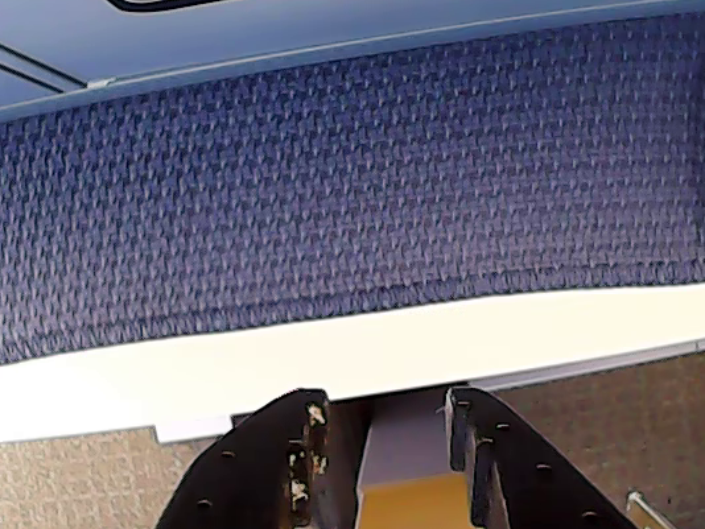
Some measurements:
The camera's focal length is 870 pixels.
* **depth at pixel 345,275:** 0.363 meters.
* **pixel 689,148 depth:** 0.351 meters.
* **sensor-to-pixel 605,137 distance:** 0.352 meters.
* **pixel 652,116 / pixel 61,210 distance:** 0.252 meters.
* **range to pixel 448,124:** 0.354 meters.
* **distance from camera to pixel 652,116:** 0.350 meters.
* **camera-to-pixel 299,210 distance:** 0.360 meters.
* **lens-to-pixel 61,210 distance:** 0.365 meters.
